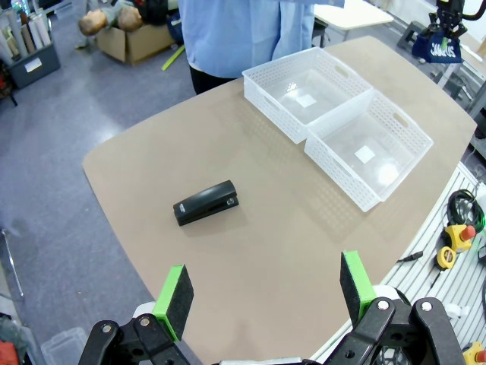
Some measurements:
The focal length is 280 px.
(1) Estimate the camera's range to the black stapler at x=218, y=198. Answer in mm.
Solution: approx. 479 mm
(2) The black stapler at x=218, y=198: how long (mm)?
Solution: approx. 115 mm
